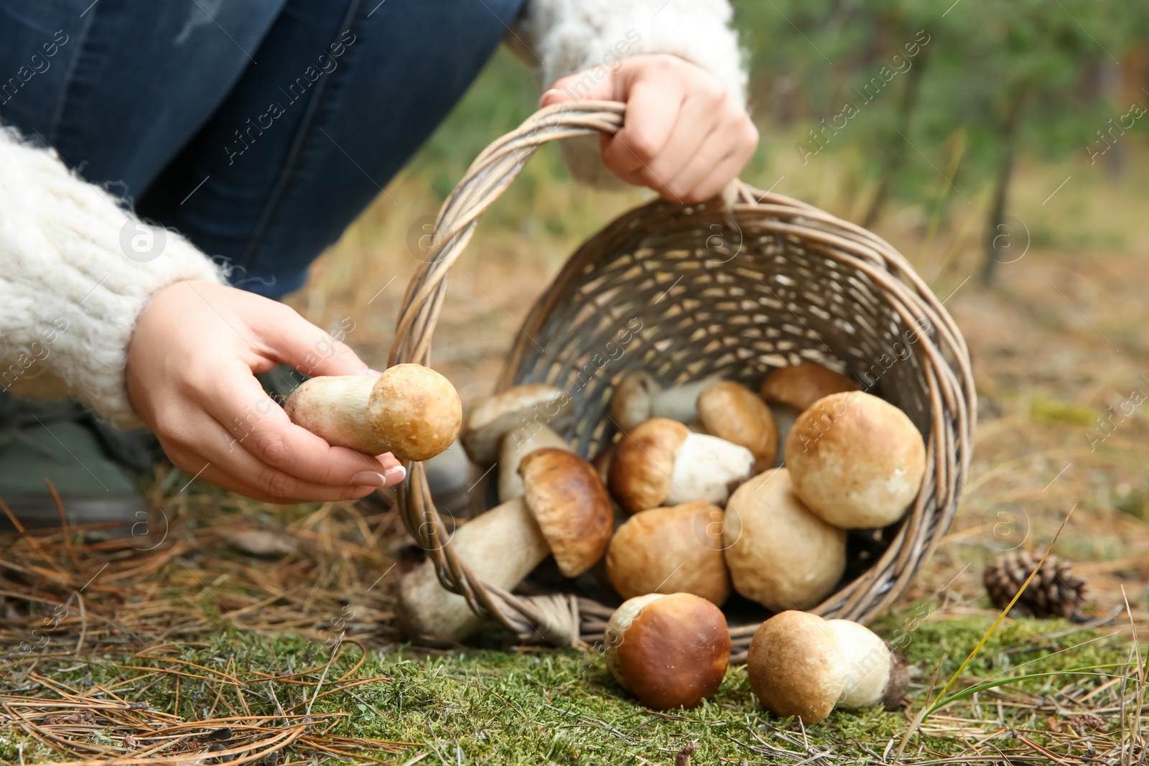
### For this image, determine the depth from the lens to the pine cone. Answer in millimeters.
That's 690 mm.

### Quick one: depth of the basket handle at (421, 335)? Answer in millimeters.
Roughly 541 mm.

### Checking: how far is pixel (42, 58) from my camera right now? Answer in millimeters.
Maybe 683 mm.

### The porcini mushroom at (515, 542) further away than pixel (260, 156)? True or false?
False

